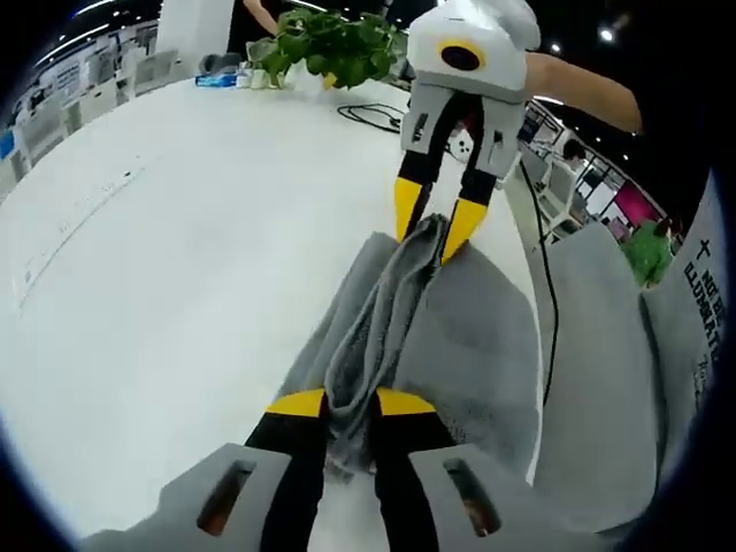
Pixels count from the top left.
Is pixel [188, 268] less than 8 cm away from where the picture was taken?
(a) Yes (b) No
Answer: (b)
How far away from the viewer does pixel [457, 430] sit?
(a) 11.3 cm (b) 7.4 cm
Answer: (a)
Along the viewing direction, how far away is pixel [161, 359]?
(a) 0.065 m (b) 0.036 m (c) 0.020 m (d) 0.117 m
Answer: (d)
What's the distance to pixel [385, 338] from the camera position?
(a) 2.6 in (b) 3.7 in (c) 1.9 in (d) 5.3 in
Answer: (d)
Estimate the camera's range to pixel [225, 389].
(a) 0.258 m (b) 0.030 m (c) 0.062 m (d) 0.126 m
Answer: (d)
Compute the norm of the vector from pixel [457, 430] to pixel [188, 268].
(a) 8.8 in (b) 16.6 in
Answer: (a)
